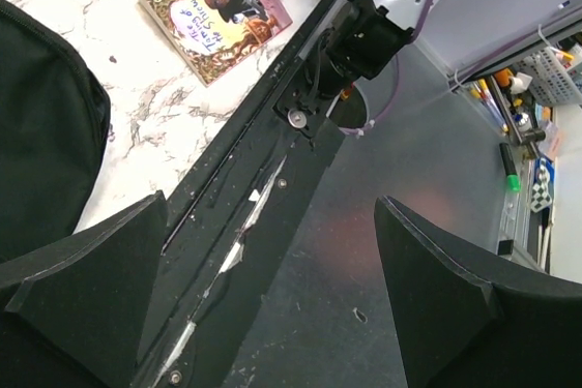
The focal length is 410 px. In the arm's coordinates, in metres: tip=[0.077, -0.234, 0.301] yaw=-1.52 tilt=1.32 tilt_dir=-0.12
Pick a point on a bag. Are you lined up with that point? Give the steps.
Bag: pixel (30, 106)
Where the gripper would land if lowered straight down: (108, 275)
Offset right in the image: about -0.091 m
Offset up in the image: about 0.117 m
Image right, in the arm's axes = (cos(yaw), sin(yaw)) = (cos(-1.52), sin(-1.52)) = (0.051, -0.999)
Image up, in the arm's axes = (-sin(yaw), cos(yaw)) = (0.999, 0.051)
Move = offset right * image right + offset up * image up = -0.091 * (0.051, -0.999) + 0.117 * (0.999, 0.051) = (0.112, 0.097) m
Target = tip + move = (0.077, -0.234) + (0.112, 0.097) = (0.189, -0.137) m
Length of the move = sqrt(0.112^2 + 0.097^2) = 0.148 m
Lined up (within 0.02 m)? 0.148 >= 0.02, so no
